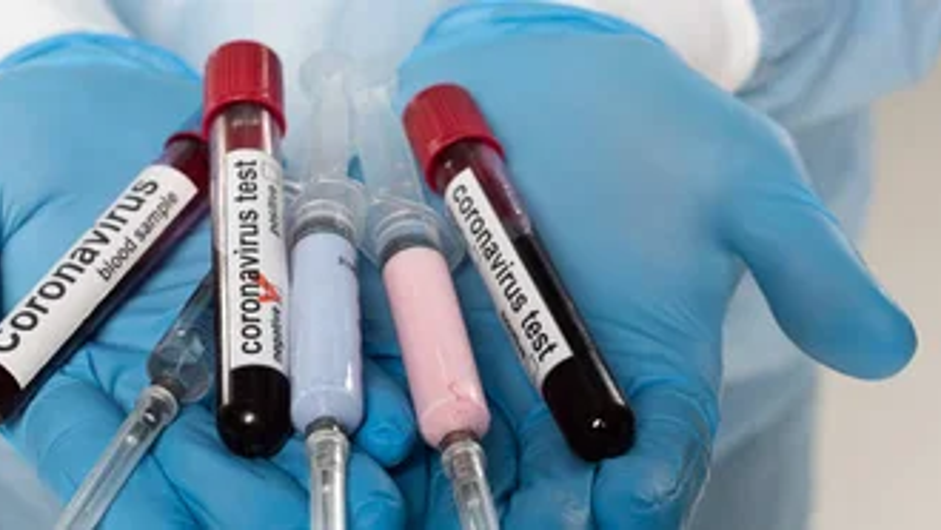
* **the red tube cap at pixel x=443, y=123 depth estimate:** 776 millimetres.
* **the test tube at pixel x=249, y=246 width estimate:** 16 millimetres.
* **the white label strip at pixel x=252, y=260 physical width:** 14 millimetres.
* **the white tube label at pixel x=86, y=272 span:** 60 millimetres.
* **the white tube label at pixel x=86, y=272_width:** 14 millimetres.
